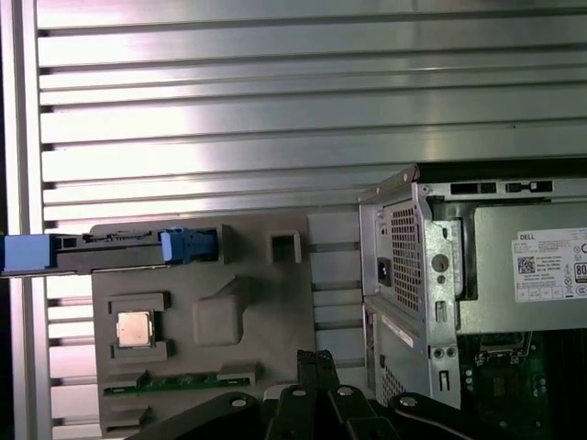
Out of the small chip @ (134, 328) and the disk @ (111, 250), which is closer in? the disk
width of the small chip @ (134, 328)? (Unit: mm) 34 millimeters
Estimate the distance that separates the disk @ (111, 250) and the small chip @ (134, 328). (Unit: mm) 162 millimeters
